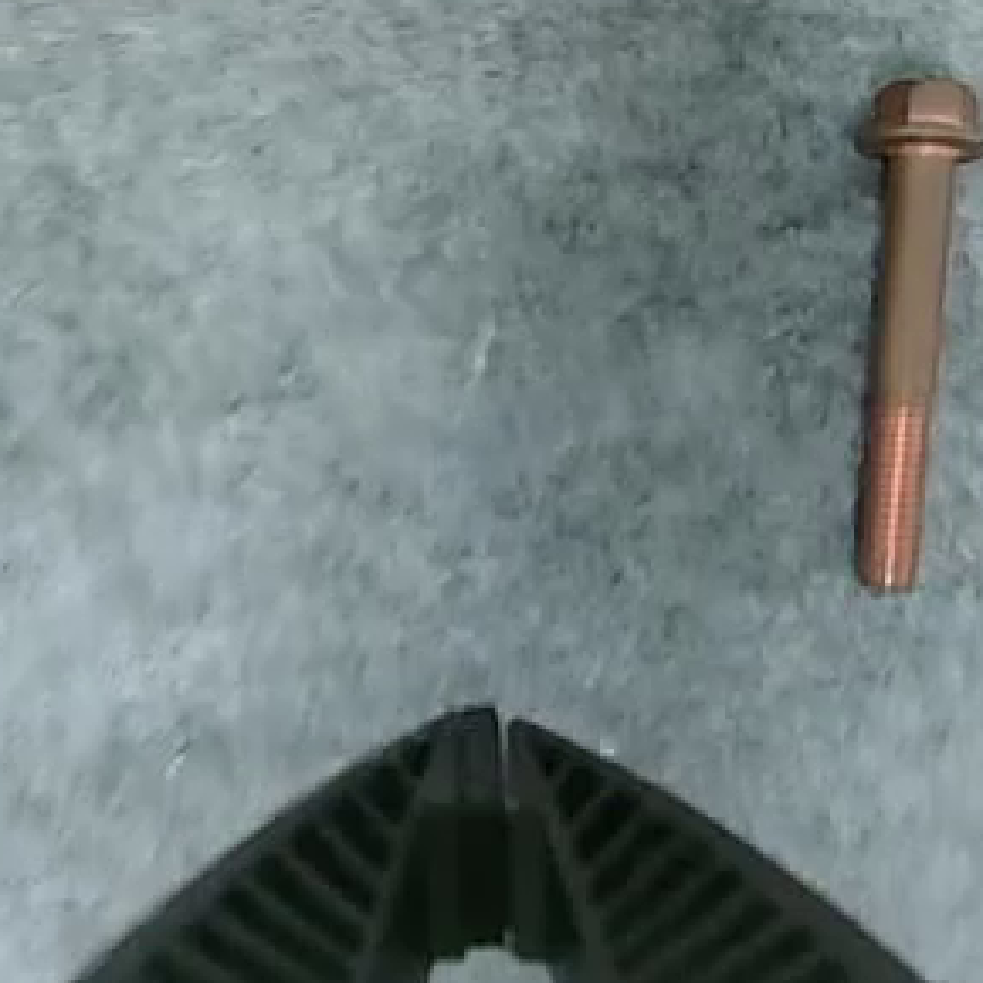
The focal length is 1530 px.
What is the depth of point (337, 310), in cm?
22.5
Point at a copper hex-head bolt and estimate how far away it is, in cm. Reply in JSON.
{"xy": [927, 120], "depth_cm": 22.2}
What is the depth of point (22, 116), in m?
0.221
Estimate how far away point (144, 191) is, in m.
0.223
